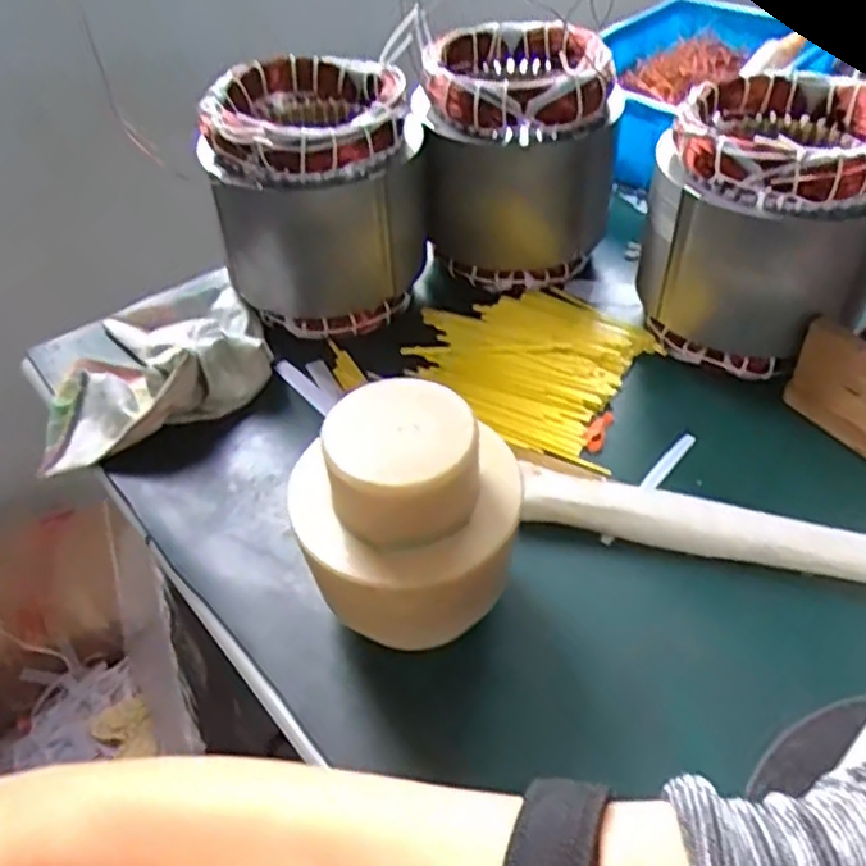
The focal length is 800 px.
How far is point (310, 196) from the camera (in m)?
0.529
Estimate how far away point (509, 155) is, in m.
0.564
